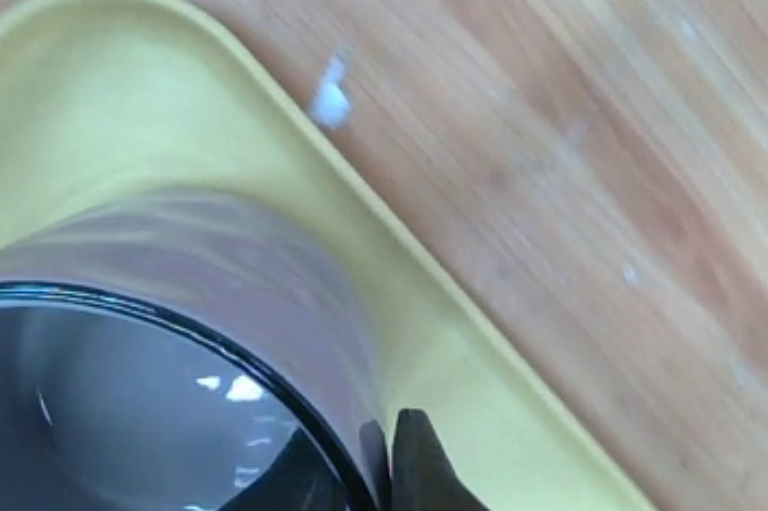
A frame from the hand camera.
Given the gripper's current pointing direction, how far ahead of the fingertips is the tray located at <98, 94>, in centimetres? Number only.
7.0
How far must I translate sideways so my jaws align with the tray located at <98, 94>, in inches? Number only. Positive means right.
-2.3
